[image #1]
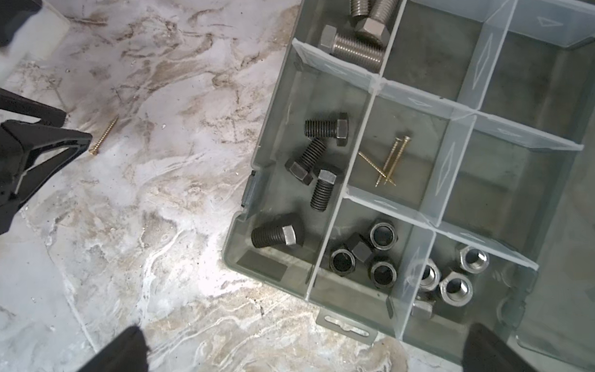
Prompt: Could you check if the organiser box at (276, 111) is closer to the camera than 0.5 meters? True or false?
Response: true

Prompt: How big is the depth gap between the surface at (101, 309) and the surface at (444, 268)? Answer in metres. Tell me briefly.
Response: It's 0.051 meters farther away.

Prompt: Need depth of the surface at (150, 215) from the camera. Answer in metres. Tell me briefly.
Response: 0.295 meters.

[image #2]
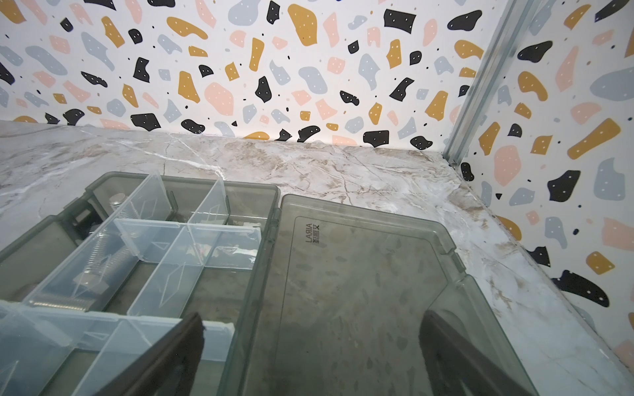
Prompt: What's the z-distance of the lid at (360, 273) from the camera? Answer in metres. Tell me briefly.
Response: About 0.229 meters.

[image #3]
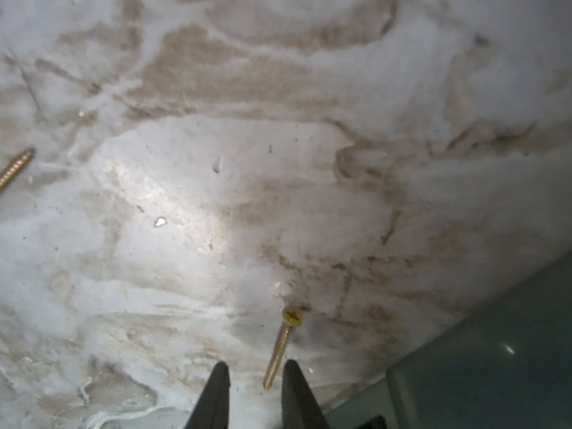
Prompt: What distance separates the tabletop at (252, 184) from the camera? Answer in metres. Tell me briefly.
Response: The depth is 0.082 meters.

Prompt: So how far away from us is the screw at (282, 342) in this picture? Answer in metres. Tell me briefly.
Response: Approximately 0.105 meters.

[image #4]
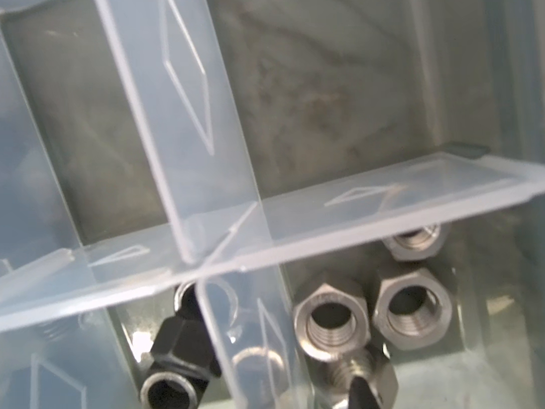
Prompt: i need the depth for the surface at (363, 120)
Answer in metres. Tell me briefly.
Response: It's about 0.105 meters away.

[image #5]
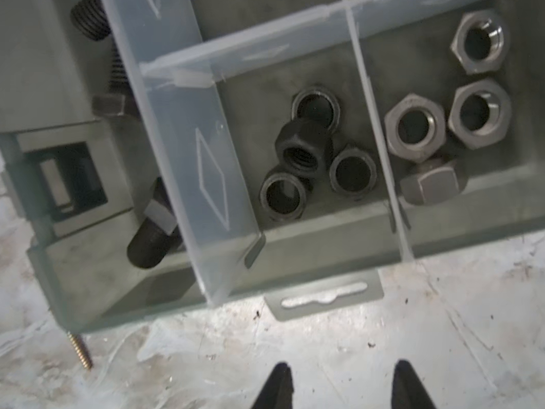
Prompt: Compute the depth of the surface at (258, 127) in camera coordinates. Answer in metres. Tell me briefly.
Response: Roughly 0.160 meters.

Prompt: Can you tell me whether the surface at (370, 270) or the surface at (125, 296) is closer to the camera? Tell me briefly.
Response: That would be the surface at (370, 270).

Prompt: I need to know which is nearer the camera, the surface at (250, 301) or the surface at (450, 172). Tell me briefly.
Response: It looks like the surface at (450, 172) is nearer.

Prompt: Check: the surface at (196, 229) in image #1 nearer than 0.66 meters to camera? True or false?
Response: true

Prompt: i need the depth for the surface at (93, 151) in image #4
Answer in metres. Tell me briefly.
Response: 0.120 meters or so.

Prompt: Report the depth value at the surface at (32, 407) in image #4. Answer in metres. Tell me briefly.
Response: It's roughly 0.095 meters from the lens.

